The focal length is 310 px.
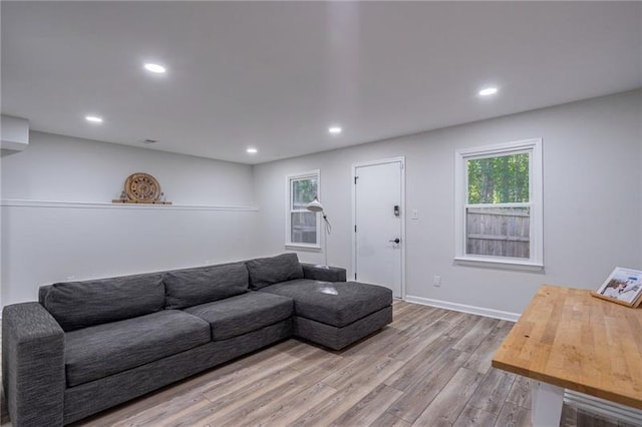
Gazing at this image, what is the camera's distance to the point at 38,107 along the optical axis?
3422 mm

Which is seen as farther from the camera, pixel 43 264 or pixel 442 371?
pixel 43 264

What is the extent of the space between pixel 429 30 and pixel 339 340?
2570 millimetres

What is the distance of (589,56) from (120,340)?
400 cm

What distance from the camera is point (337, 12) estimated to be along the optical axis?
6.06 ft

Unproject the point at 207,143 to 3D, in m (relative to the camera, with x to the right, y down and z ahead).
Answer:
(-1.88, -1.15, 5.18)

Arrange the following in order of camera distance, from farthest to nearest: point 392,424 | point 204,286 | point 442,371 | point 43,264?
point 43,264
point 204,286
point 442,371
point 392,424

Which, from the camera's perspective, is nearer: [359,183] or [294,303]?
[294,303]

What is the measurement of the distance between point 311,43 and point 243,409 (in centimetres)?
254

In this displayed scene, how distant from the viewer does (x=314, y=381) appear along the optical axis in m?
2.45

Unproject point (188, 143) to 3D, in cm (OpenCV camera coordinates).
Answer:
(-219, -115, 516)

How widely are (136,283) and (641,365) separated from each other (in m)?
3.21

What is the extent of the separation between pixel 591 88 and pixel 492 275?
2.18m

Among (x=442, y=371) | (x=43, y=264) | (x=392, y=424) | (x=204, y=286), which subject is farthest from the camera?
(x=43, y=264)

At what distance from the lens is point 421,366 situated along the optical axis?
8.80 feet

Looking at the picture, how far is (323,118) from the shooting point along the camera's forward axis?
387 cm

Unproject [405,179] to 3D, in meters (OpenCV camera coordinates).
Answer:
(1.25, -0.50, 4.63)

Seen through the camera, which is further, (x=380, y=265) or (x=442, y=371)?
(x=380, y=265)

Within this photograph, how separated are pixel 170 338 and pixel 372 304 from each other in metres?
1.92

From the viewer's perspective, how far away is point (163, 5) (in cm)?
177

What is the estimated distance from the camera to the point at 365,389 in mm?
2338

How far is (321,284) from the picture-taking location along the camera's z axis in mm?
3787

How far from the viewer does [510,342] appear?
1345 millimetres
